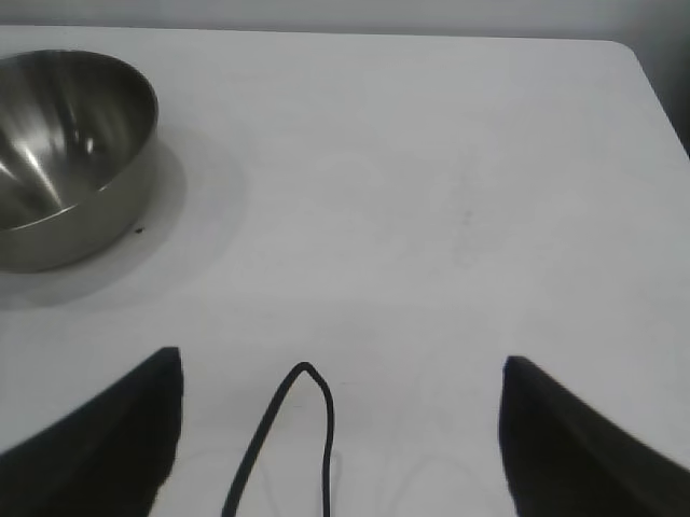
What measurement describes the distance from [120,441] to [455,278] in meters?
0.335

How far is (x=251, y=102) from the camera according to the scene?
0.558 metres

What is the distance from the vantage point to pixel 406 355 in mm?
359

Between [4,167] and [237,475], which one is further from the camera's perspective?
[4,167]

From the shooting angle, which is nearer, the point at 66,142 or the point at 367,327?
the point at 367,327

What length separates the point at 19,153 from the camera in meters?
0.472

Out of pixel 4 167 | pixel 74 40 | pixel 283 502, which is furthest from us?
pixel 74 40

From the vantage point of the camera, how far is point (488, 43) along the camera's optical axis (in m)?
0.618

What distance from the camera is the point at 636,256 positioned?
1.349 ft

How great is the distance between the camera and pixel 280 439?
0.324 m

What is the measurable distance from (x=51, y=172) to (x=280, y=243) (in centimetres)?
21.4

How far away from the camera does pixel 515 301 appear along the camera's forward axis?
0.387 meters

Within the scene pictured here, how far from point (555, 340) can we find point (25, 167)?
44.3cm

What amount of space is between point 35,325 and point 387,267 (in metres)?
0.249

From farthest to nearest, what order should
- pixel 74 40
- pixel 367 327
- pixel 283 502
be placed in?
pixel 74 40 → pixel 367 327 → pixel 283 502

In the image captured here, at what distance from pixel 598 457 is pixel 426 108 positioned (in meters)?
0.490

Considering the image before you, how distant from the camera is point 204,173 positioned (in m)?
0.488

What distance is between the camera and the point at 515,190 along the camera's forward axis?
46.4cm

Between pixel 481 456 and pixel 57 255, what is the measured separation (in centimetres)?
30.6

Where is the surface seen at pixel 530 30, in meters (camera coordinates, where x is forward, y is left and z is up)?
(0.660, -0.216, 0.257)

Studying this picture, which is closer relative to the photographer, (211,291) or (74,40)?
(211,291)

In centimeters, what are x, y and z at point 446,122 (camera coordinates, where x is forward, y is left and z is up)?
(52.8, -9.4, 11.9)

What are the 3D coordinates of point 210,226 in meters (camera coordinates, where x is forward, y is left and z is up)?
(0.445, 0.111, 0.016)
